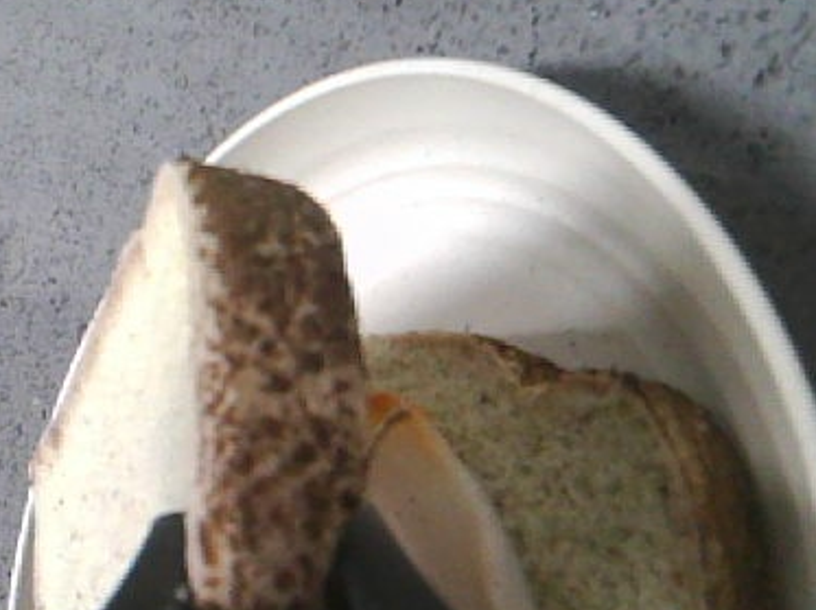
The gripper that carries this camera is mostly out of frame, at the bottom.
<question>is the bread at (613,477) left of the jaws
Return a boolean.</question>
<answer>False</answer>
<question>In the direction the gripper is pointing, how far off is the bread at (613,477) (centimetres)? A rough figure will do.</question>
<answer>That'd be 3 cm.</answer>
